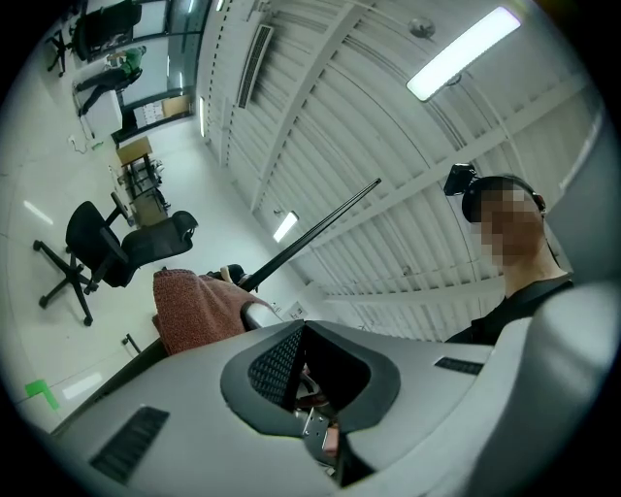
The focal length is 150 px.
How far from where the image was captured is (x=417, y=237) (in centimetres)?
148.2

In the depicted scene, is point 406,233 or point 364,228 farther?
point 364,228

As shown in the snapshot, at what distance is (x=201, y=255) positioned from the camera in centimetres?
286.0

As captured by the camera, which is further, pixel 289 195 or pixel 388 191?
pixel 289 195

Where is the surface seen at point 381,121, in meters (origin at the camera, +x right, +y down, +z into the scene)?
(0.730, -1.207, 1.072)

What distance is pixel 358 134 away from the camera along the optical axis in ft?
4.24

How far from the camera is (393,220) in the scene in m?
1.60

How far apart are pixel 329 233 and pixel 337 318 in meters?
2.89

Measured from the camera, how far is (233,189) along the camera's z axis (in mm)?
3629

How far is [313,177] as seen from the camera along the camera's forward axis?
2032 mm

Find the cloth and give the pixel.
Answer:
[189, 310]

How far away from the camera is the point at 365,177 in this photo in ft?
5.04

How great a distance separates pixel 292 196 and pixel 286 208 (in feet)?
1.26

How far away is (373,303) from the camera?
2.46 m

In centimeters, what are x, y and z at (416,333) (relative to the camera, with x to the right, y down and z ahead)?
(220.7, 174.3, 227.1)

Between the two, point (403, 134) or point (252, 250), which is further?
point (252, 250)

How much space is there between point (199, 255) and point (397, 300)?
3.95 meters

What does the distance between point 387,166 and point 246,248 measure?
3.24 meters
